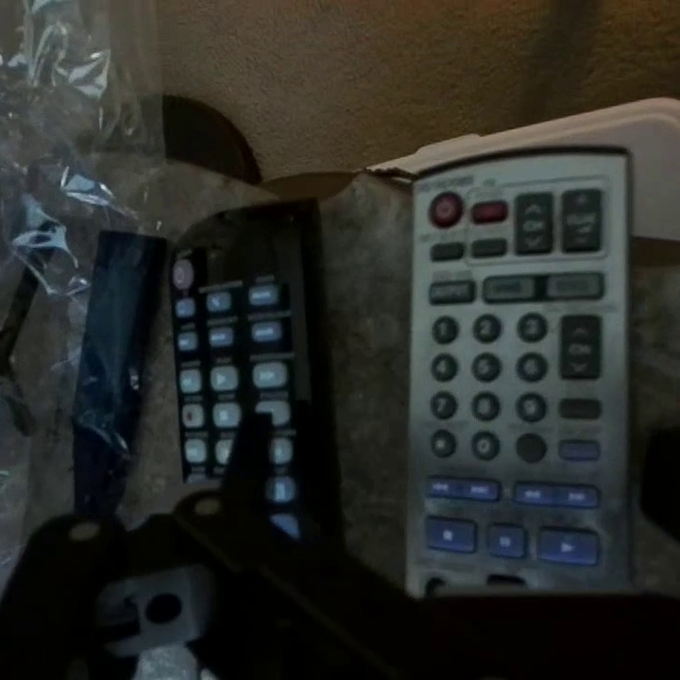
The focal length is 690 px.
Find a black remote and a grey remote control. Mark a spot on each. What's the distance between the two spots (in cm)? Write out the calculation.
Black remote: at (246, 296), depth ~ 19.1 cm
Grey remote control: at (519, 404), depth ~ 16.1 cm
Gap across the image ~ 7.3 cm
Depth gap = 19.1 - 16.1 = 3.0 cm
Distance = sqrt(gap across the image**2 + depth gap**2) = sqrt(7.3**2 + 3.0**2) = 7.9 cm
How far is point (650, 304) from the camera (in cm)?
16.5
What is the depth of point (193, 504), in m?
0.11
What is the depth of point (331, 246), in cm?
19.7
